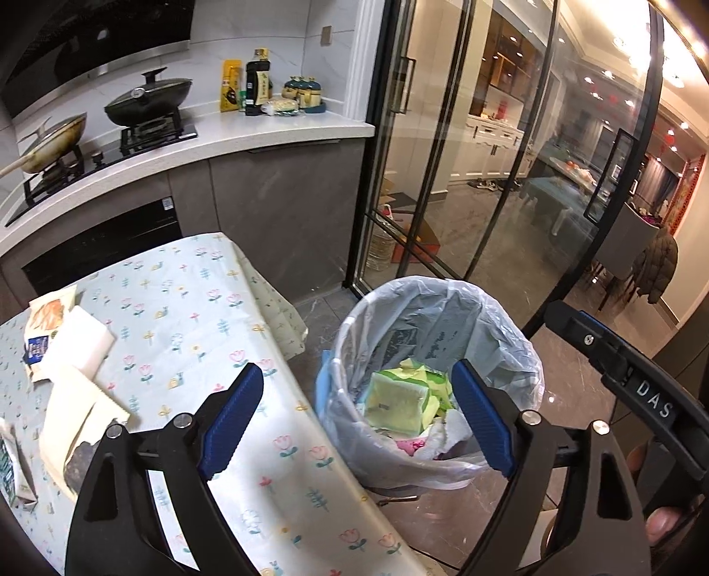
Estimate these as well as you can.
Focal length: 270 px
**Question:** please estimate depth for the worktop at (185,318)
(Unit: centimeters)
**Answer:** Around 26.8 centimeters.

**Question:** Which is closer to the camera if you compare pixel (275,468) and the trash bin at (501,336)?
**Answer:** Pixel (275,468) is nearer.

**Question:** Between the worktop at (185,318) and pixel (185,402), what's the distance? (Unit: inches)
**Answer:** Around 4.1 inches.

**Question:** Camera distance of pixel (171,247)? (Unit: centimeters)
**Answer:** 35.3 centimeters from the camera.

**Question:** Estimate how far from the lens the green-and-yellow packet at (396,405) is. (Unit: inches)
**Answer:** Roughly 13.1 inches.

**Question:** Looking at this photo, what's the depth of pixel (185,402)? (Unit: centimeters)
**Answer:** I'd say 20.3 centimeters.

